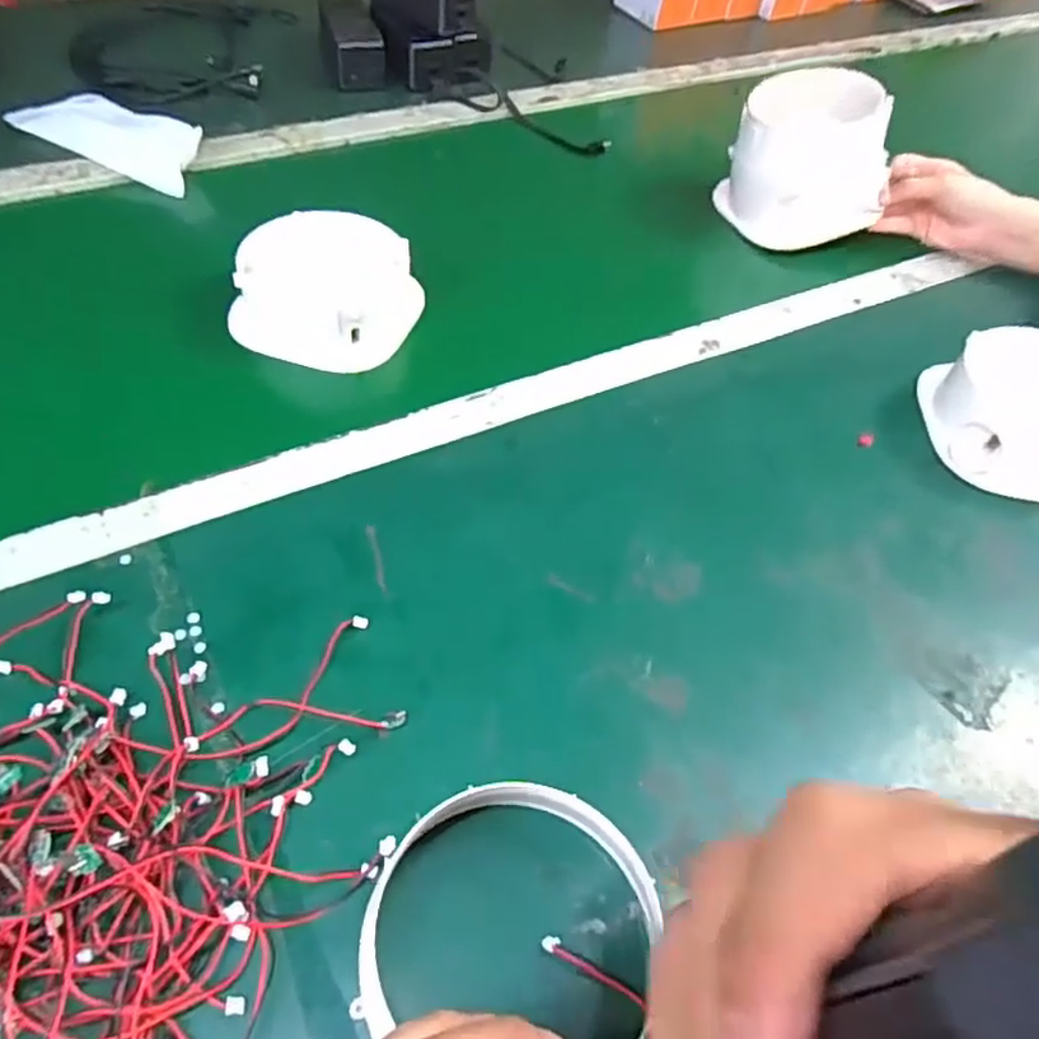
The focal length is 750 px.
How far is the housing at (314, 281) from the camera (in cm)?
57.9
